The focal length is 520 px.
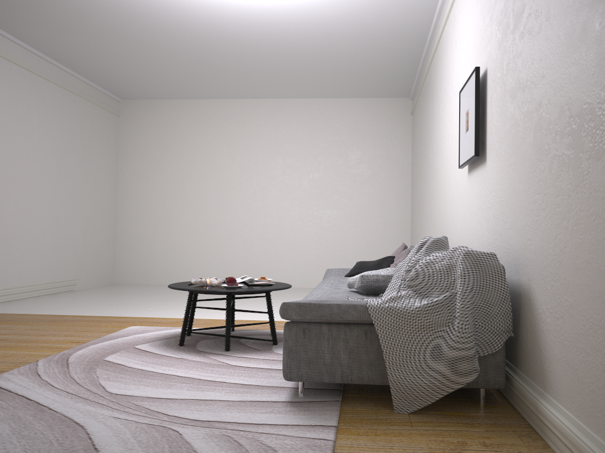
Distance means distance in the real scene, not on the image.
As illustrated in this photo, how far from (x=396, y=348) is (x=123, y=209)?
7.71 m

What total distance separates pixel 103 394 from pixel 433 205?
408cm

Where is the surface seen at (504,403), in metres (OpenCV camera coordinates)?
(0.90, 0.88, 2.61)

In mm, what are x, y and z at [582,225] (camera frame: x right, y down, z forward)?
(900, -7, 1816)

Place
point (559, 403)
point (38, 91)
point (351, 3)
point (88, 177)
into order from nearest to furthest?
1. point (559, 403)
2. point (351, 3)
3. point (38, 91)
4. point (88, 177)

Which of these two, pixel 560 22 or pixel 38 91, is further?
pixel 38 91

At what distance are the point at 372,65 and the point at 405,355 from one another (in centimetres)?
551

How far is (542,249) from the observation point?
2.23 meters

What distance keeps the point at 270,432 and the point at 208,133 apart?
752cm

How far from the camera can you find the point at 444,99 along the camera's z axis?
5.10m

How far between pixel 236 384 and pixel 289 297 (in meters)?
4.48

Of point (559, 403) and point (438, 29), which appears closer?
point (559, 403)

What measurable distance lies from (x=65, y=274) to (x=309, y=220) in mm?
3795

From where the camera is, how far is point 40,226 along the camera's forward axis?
22.9 feet

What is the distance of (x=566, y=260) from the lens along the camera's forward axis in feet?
6.44

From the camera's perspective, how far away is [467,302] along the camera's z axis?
240 centimetres

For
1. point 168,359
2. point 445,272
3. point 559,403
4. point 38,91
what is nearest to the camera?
point 559,403

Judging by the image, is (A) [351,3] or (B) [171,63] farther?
(B) [171,63]

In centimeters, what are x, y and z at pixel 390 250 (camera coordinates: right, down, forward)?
(112, 39, 871)

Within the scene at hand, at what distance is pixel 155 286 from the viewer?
8674 mm

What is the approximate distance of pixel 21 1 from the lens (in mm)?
5365

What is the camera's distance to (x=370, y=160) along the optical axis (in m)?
8.78

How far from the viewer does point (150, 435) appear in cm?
208
